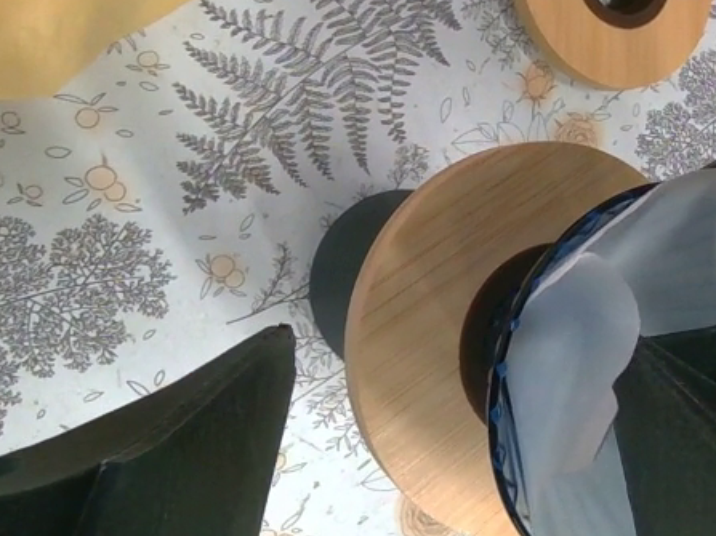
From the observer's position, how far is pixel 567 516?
13.3 cm

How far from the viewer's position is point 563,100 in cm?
35.2

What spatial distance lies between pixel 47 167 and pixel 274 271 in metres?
0.098

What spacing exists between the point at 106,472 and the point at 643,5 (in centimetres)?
34.7

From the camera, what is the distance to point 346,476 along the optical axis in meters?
0.338

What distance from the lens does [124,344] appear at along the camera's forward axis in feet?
0.999

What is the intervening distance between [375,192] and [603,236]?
0.631 feet

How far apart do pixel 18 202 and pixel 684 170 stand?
0.335 metres

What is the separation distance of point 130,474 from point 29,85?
0.201 m

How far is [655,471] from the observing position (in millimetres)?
108

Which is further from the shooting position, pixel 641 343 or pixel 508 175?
pixel 508 175

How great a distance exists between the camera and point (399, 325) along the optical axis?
184 mm

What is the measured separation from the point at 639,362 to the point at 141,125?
0.238 meters

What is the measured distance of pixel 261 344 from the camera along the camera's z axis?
13.3cm

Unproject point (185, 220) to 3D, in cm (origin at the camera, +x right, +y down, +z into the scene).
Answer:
(-7.2, -2.1, 30.6)

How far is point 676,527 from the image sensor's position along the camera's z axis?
9.8cm

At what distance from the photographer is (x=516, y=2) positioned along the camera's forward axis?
320mm

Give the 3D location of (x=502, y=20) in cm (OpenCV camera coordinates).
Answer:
(7.3, -12.5, 33.7)

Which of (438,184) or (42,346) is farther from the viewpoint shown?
(42,346)

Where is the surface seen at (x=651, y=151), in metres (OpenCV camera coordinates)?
(0.167, -0.067, 0.371)

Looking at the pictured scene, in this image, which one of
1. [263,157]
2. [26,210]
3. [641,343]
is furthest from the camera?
[263,157]

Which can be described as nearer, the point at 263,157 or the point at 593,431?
the point at 593,431

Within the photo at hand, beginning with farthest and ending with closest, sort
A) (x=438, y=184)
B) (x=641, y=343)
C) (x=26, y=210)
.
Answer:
1. (x=26, y=210)
2. (x=438, y=184)
3. (x=641, y=343)
